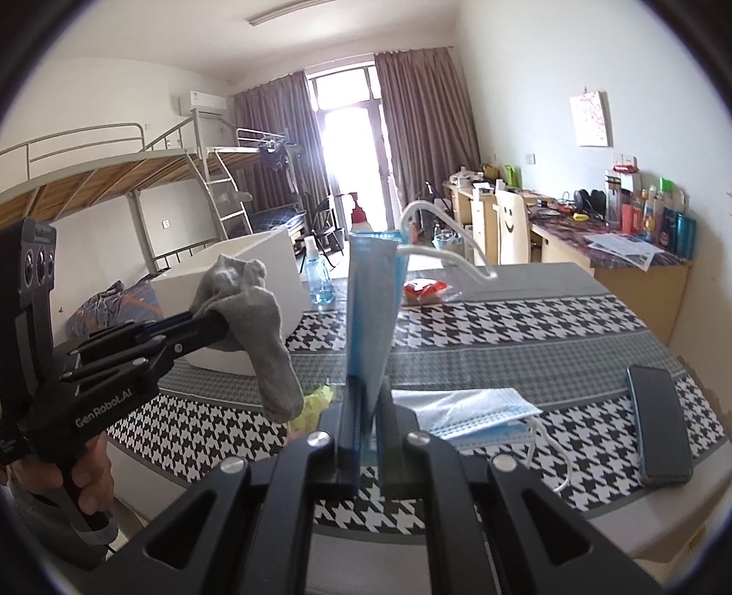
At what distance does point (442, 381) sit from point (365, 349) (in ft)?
0.77

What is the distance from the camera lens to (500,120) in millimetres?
2081

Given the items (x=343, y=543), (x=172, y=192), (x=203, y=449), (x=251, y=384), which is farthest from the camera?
(x=172, y=192)

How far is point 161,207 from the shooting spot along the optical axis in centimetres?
220.8

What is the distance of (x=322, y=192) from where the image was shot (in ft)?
11.93

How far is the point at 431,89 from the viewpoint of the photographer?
2.79m

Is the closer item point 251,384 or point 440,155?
point 251,384

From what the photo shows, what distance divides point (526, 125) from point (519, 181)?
58.4 centimetres

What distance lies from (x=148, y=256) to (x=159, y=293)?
257.5 cm

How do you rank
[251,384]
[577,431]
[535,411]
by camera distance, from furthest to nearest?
[251,384] > [577,431] > [535,411]

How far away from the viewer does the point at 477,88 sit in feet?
7.73

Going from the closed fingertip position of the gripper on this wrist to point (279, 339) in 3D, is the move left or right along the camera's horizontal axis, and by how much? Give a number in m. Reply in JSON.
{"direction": "left", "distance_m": 0.057}

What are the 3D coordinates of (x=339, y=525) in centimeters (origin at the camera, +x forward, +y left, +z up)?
(17.3, 2.1, -16.7)

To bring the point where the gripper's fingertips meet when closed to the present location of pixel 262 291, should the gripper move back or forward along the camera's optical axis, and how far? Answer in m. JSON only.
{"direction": "forward", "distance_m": 0.033}

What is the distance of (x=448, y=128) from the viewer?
304.2cm

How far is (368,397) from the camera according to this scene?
3.92 inches

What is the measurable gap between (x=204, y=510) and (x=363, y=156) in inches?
162.23

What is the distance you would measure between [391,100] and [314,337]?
12.559 ft

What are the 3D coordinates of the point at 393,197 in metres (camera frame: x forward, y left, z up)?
(3.722, -0.384, 1.604)

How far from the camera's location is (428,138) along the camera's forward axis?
315.1 cm

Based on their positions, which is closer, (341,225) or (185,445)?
(185,445)

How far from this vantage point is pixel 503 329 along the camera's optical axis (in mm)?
367

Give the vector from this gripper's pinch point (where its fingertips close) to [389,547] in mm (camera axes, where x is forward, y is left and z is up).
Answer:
(22, -15, -136)

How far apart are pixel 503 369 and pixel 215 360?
15.41 inches

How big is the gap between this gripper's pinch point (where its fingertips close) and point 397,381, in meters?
0.20

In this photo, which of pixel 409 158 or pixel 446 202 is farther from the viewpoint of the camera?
pixel 409 158

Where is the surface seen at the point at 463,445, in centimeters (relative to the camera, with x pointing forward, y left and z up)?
(11.5, -4.5, -6.2)
